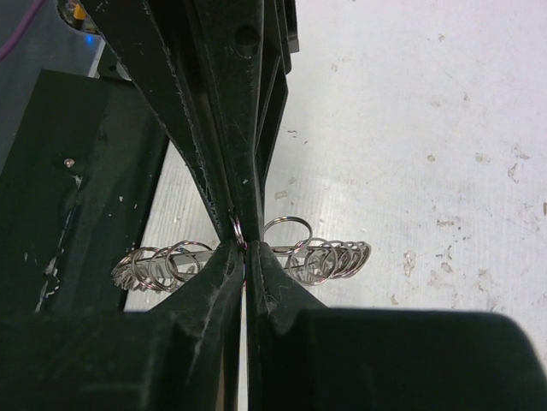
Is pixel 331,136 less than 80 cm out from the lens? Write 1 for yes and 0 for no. 1
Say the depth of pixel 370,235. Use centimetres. 32.6 cm
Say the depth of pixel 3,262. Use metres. 0.290 m
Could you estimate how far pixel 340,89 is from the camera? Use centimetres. 36.3 cm
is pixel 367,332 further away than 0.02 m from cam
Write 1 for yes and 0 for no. 1
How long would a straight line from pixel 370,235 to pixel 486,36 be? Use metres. 0.252 m
